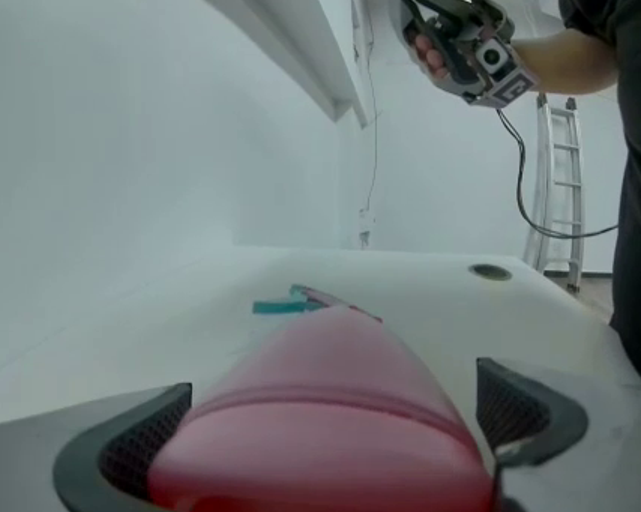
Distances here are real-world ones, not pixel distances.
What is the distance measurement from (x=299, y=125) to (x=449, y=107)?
1.624m

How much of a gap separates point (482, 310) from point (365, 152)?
6.521ft

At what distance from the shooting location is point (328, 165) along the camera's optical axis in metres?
1.257

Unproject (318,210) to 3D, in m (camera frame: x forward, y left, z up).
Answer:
(1.141, 0.009, 0.230)

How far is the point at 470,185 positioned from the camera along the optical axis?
174.2 cm

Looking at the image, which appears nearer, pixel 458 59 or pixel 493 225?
pixel 458 59

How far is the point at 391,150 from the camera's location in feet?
6.038

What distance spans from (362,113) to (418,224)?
1.098 m

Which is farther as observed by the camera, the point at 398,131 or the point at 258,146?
the point at 398,131

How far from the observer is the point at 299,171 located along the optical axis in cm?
85.9

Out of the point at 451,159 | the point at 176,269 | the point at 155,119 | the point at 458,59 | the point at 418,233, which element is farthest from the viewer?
the point at 418,233

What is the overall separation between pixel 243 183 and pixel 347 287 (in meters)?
0.406

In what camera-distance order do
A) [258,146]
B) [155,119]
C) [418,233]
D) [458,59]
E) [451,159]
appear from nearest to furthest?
[458,59] → [155,119] → [258,146] → [451,159] → [418,233]

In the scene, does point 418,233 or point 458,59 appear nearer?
point 458,59

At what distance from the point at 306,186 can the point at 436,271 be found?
29.89 inches

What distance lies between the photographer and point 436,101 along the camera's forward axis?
160.4 cm

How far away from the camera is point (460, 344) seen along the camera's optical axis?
0.148 metres

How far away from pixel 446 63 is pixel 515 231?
2.365 m

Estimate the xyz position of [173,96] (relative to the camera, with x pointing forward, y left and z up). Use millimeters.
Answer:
(300, 250, 265)

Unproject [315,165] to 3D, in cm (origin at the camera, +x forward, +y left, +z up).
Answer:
(104.8, 2.5, 43.4)

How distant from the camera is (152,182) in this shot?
0.979ft

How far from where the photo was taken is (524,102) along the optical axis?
4.369 feet

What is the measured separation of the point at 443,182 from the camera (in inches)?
71.04
